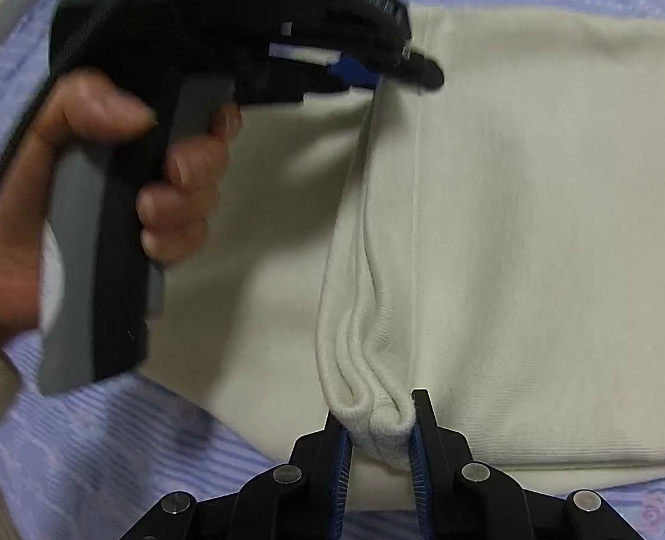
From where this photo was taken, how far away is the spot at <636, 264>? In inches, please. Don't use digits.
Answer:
Five inches
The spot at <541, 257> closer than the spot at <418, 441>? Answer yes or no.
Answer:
No
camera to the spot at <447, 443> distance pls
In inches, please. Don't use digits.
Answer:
Three inches
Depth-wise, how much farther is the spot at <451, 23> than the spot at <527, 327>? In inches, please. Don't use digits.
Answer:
Two inches
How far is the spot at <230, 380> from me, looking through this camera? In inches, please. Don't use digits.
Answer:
Seven inches
